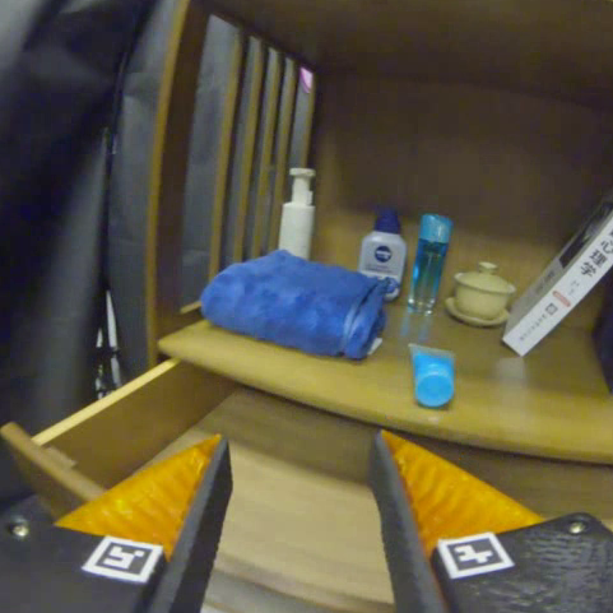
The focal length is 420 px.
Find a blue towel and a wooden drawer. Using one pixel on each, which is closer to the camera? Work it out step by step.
Blue towel: pixel (298, 302), depth: about 38.8 cm
Wooden drawer: pixel (310, 548), depth: about 29.8 cm
Comparison: 29.8 < 38.8
Closer to the camera: wooden drawer
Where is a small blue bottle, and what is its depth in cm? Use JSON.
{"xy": [433, 226], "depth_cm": 51.5}
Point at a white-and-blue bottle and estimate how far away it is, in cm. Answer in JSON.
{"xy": [382, 251], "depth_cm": 57.1}
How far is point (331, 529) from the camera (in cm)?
32.2
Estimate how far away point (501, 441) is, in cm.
27.7
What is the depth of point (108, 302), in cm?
78.0
